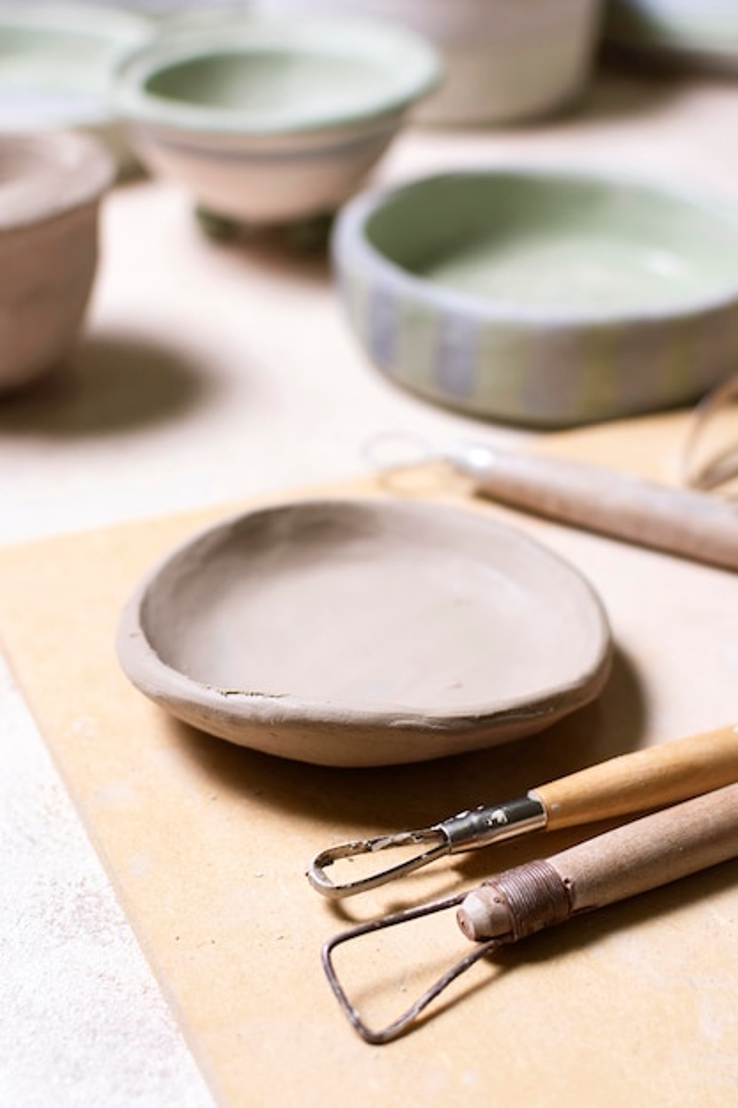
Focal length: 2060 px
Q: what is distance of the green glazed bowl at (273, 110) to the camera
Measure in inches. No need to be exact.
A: 32 in.
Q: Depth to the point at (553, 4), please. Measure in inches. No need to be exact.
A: About 36 in.
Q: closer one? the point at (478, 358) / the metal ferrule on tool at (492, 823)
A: That would be the metal ferrule on tool at (492, 823).
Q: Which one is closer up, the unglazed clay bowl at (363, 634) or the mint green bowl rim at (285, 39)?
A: The unglazed clay bowl is closer to the camera.
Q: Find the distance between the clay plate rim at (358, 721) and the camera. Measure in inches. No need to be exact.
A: Around 19 in.
